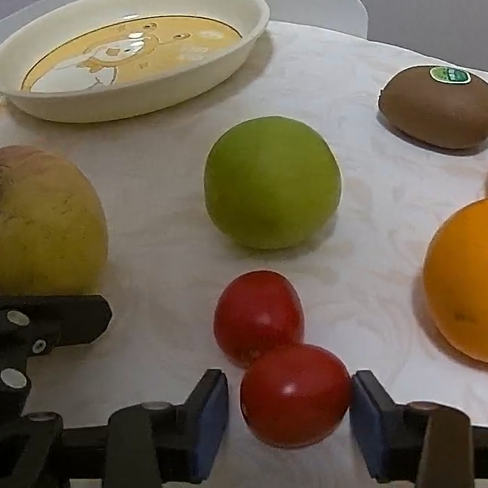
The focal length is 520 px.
Left or right: which way does the kiwi at pixel x=447, y=108 travel to reach the small red tomato at pixel x=296, y=392 in this shot?
A. right
B. left
=> B.
compared to the small red tomato at pixel x=296, y=392, is the kiwi at pixel x=447, y=108 farther from or closer to the camera?
A. farther
B. closer
=> A.
Is the green fruit at pixel x=272, y=175 less than 3 centimetres in width?
A. Yes
B. No
=> B.
To head to the small red tomato at pixel x=296, y=392, should the green apple at pixel x=16, y=225 move down or up in the image?
A. down
B. up
=> A.
